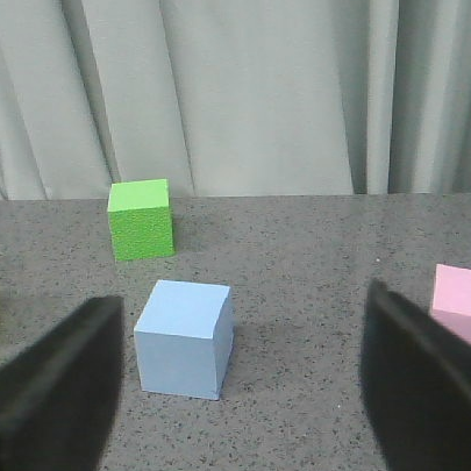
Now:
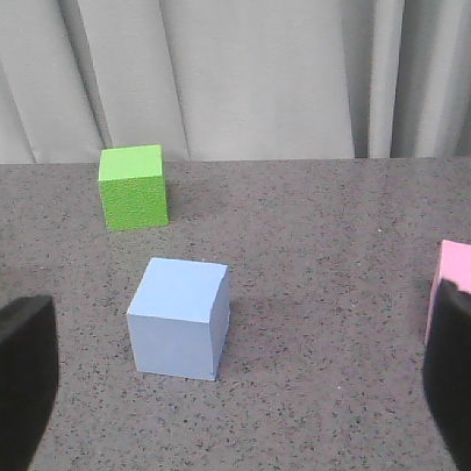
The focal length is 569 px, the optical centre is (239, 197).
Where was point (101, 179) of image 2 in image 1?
[110, 210]
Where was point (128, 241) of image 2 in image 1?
[135, 270]
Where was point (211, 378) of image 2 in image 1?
[214, 397]
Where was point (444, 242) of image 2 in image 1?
[438, 266]
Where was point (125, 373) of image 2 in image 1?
[130, 393]
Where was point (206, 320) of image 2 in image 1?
[210, 336]
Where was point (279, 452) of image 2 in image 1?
[281, 467]
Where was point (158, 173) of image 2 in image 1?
[165, 204]
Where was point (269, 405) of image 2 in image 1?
[270, 422]
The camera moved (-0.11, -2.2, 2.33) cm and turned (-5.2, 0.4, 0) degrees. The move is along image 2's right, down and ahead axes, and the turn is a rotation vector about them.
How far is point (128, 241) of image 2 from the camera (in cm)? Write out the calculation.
Match in image 1: (135, 270)
Lens distortion: small
Without the rotation = (135, 270) rotated by (5.2, -0.4, 0) degrees = (132, 218)
Disparity in y = 218 − 241 = -23 px
Pixels from centre = 218 − 197 = 21 px
Depth = (focal length × move down − pixels from centre × move ahead) / disparity = (569 × (-2.2) − 21 × 2.33) / (-23) = (-1251.8 − 48.93) / (-23) = -1300.73 / (-23) = 56.6 cm
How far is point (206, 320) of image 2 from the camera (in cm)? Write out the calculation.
Match in image 1: (210, 336)
Lens distortion: small
Without the rotation = (210, 336) rotated by (5.2, -0.4, 0) degrees = (207, 282)
Disparity in y = 282 − 320 = -38 px
Pixels from centre = 282 − 197 = 85 px
Depth = (focal length × move down − pixels from centre × move ahead) / disparity = (569 × (-2.2) − 85 × 2.33) / (-38) = (-1251.8 − 198.05) / (-38) = -1449.85 / (-38) = 38.2 cm
